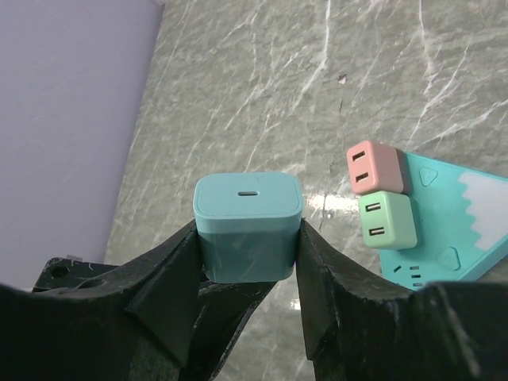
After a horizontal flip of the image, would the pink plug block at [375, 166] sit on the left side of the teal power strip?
no
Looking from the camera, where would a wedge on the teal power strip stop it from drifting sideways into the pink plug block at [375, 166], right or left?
left
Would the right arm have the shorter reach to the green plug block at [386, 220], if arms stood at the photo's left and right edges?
yes
